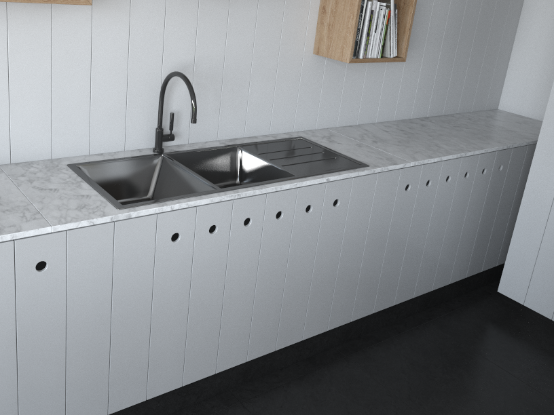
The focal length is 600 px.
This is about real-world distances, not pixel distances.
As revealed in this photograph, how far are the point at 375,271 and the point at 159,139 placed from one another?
1.19 m

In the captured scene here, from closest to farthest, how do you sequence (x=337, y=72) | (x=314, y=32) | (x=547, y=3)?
(x=314, y=32), (x=337, y=72), (x=547, y=3)

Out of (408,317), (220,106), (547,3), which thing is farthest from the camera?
(547,3)

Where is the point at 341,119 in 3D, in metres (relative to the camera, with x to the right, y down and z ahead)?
(0.34, -0.47, 3.18)

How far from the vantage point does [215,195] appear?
210 centimetres

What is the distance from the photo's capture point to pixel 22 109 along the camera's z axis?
210cm

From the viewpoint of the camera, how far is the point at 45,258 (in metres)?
1.76

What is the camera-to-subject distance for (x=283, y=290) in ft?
8.23

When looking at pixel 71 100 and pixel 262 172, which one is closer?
pixel 71 100

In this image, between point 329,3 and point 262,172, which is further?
point 329,3

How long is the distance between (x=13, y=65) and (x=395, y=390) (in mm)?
2026

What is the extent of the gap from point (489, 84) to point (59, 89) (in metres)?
2.86

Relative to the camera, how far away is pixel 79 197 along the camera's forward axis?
1.95 m

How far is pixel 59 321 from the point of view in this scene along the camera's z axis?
187 centimetres

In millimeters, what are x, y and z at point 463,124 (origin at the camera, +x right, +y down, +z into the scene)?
(1095, -492, 3577)

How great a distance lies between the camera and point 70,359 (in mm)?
1954

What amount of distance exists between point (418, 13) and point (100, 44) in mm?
1847

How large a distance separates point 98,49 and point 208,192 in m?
0.70

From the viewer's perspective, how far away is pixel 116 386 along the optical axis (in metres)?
2.12

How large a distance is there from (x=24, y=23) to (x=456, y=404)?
2.29 meters

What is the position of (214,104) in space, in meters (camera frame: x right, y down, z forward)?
(-0.28, -0.46, 2.63)

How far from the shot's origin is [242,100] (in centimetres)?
272

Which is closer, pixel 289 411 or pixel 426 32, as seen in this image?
pixel 289 411
